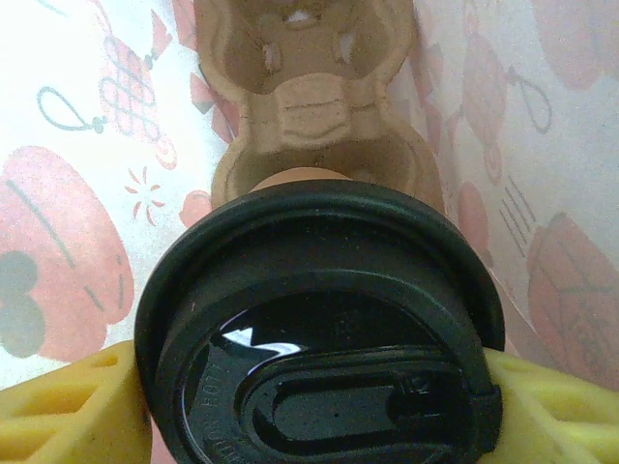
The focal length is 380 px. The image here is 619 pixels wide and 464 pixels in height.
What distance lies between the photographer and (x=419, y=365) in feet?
0.233

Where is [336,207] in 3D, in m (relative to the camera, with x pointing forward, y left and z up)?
(0.076, -0.006, 0.005)

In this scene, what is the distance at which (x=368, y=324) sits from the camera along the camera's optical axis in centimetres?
7.0

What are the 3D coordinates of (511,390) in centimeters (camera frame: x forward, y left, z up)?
(7.2, -3.9, -3.0)

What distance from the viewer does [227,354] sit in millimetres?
71

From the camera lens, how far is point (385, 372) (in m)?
0.072

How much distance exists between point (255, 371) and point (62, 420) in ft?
0.106

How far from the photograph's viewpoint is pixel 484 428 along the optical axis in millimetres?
76

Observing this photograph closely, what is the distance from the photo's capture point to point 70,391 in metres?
0.072

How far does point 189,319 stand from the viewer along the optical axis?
0.069 meters

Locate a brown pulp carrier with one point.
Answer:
[309, 97]

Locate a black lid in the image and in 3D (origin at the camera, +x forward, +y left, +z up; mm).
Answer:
[319, 339], at (71, -2, -20)

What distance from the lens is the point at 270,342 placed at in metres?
0.071

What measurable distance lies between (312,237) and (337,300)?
0.013 m

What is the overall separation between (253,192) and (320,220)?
0.049 ft

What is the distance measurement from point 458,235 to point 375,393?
3.8 centimetres
